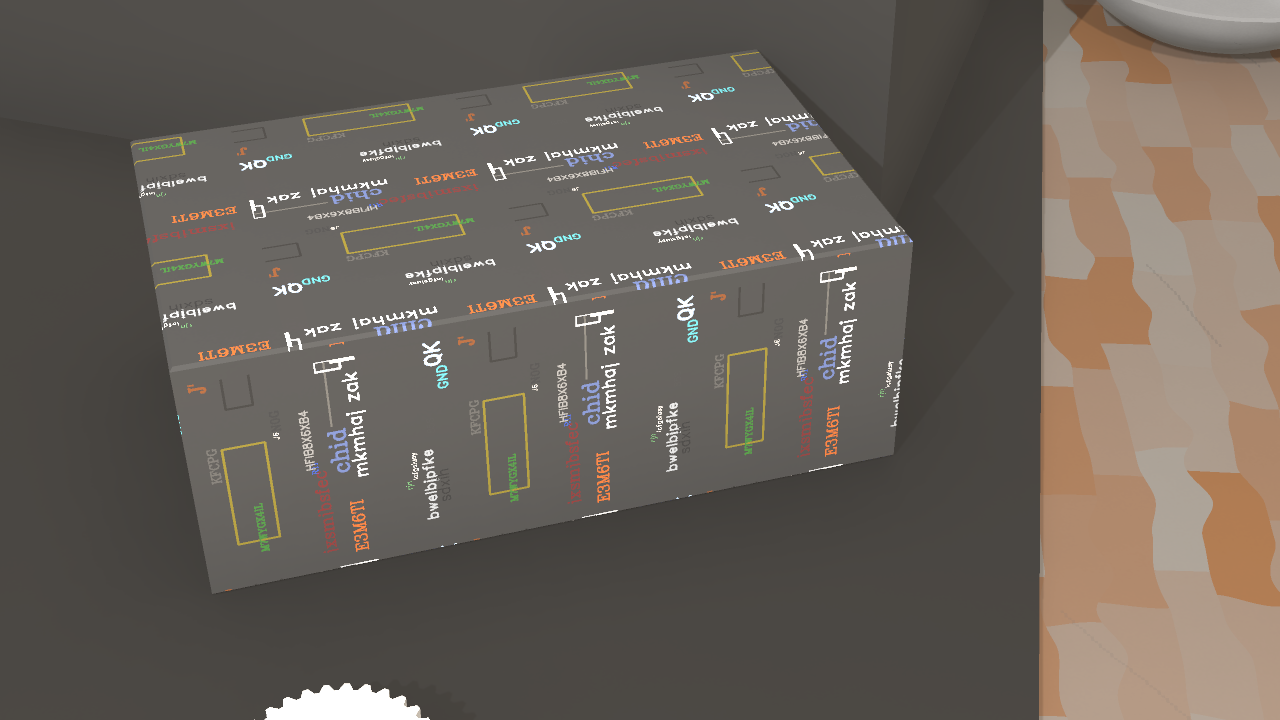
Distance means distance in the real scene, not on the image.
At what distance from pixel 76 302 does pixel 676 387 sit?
0.19m

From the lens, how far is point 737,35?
0.49 meters

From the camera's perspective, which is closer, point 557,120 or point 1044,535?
point 1044,535

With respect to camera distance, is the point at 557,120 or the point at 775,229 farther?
the point at 557,120

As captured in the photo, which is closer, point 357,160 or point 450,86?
point 357,160

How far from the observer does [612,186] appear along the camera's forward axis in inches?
17.14

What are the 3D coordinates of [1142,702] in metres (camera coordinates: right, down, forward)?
(0.106, 0.072, 0.388)

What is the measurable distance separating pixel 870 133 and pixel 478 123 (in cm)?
10.9

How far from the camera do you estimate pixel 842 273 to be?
415 mm

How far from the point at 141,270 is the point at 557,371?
0.17 meters

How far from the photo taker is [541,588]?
0.41 metres

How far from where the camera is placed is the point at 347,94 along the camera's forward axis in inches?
21.59

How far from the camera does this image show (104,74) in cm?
57.4

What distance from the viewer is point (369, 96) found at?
0.55 metres

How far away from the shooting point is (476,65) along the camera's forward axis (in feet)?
1.73

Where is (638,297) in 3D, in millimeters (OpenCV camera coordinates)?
(0, -14, 402)

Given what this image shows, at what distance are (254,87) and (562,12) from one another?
108 millimetres
